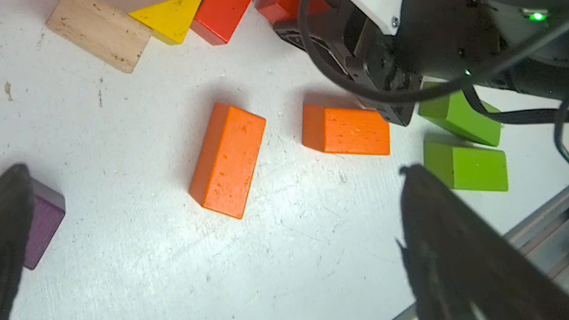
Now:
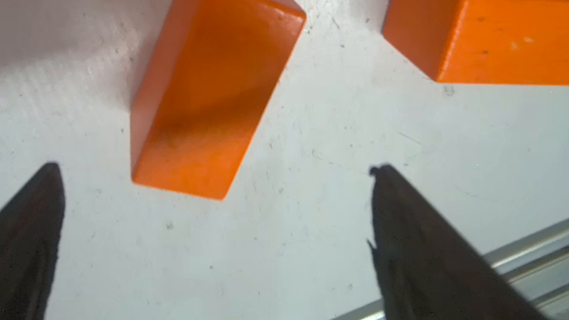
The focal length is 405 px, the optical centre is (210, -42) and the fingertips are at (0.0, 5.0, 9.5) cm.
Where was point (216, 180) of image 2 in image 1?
[238, 206]
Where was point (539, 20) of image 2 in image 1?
[358, 120]
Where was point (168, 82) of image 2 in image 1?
[214, 156]
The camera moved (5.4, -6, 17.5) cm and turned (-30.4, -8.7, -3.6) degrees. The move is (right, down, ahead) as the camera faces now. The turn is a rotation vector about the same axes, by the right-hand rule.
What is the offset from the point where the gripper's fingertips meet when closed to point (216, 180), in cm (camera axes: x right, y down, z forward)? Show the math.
In image 1: (238, 206)
Lens distortion: small, but non-square pixels can throw off triangulation
Depth ~ 11.9 cm
Right of the camera ~ 0.2 cm
Down from the camera ~ 6.1 cm
From the fingertips = (right, down, depth) - fingertips = (0.2, 6.1, 11.9) - (0.0, 5.0, 9.5) = (0.2, 1.1, 2.4) cm
Between the fingers? no
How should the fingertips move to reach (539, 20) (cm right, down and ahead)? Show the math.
In image 1: (358, 120)
Lens distortion: small
Without the rotation = (358, 120) rotated by (30.4, 8.7, 3.6) degrees = (416, -90)
Shift in x = 416 - 539 = -123 px
Pixels from centre = 416 - 210 = 206 px
Depth = (focal length * move right - pixels from centre * move ahead) / shift = (405 * 5.4 - 206 * 17.5) / (-123) = (2187 - 3605) / (-123) = -1418 / (-123) = 11.5 cm
Right of the camera ~ 9.3 cm
Down from the camera ~ 1.6 cm
From the fingertips = (right, down, depth) - fingertips = (9.3, 1.6, 11.5) - (0.0, 5.0, 9.5) = (9.3, -3.4, 2.0) cm
Between the fingers? no
